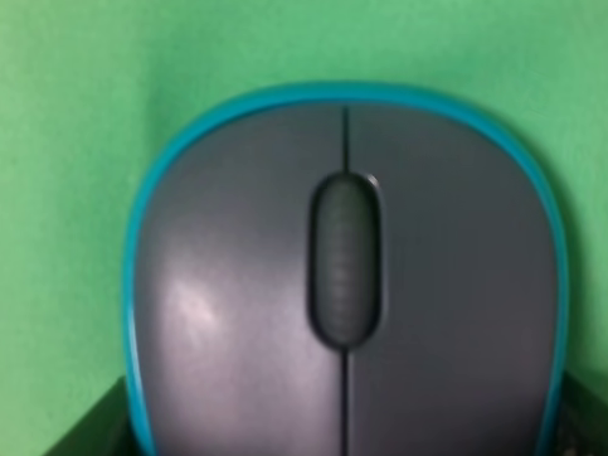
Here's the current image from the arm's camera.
More than 13 cm between the camera and the surface at (287, 258)? Return a boolean.
=> False
Say whether the surface at (48, 197) sits closer to the lens than the surface at (277, 295) does. Return a boolean.
=> False
The mouse at (345, 310) and the surface at (40, 32): distance?
=> Roughly 6.4 cm
the camera and the mouse at (345, 310) less than 5.4 cm apart? Return a boolean.
=> False
